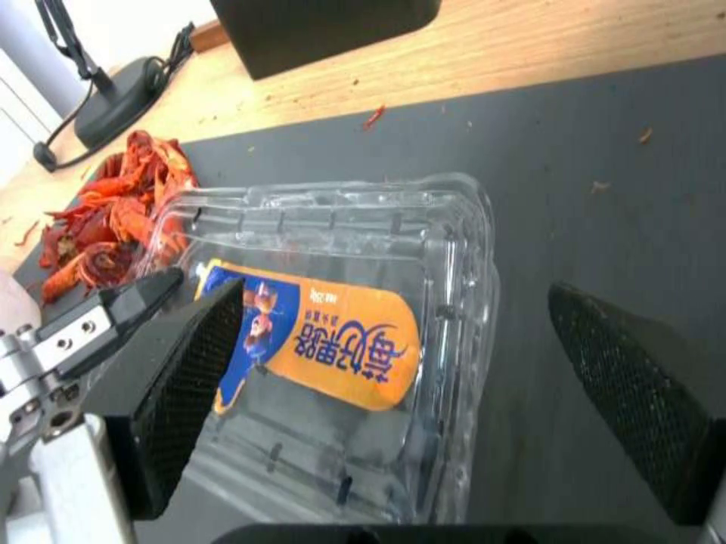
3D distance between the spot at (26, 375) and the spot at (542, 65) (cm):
31.2
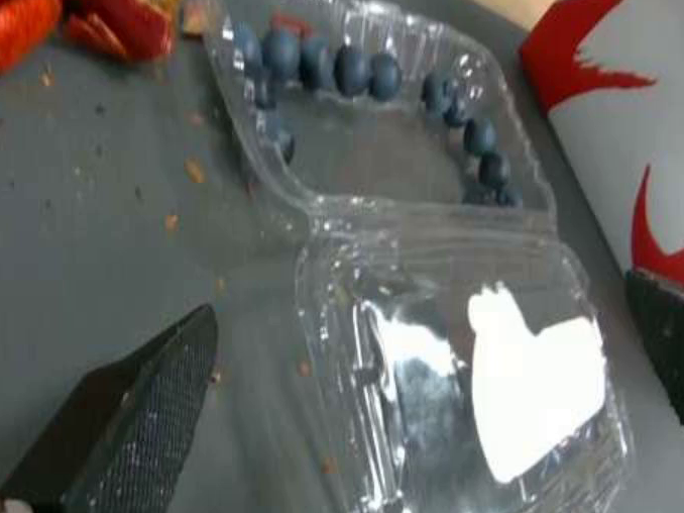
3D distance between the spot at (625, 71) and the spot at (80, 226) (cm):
39.5
